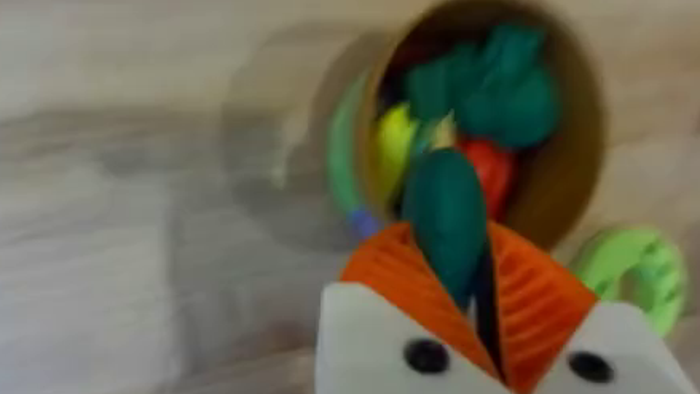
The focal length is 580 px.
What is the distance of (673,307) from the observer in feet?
1.445

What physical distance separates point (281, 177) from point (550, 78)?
162 millimetres

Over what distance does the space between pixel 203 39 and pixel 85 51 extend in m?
0.066

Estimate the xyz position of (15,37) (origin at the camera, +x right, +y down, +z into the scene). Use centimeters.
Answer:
(-18.1, -8.6, 30.3)

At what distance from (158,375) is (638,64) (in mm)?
402

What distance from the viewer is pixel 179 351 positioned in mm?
330

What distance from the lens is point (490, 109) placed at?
1.015 feet

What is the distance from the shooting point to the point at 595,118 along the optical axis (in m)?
0.319

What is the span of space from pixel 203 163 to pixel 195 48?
6.7cm

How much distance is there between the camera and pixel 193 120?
13.23 inches

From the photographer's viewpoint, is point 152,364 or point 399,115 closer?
point 399,115

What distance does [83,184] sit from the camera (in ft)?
1.029

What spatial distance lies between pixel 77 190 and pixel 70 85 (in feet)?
0.191

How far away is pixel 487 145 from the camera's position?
1.079ft

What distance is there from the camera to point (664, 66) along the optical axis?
46.2 cm

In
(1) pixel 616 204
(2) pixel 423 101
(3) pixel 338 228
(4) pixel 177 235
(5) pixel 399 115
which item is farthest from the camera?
(1) pixel 616 204

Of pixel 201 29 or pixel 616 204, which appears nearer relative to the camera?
pixel 201 29

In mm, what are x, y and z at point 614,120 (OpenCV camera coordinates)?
(193, -56, 446)

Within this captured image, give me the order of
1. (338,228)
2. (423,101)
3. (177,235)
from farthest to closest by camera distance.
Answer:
(338,228)
(177,235)
(423,101)

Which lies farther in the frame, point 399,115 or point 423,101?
point 423,101

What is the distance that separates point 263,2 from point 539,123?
175mm

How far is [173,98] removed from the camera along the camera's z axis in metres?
0.332

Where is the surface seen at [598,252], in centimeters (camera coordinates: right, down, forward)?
(17.3, 3.9, 41.9)
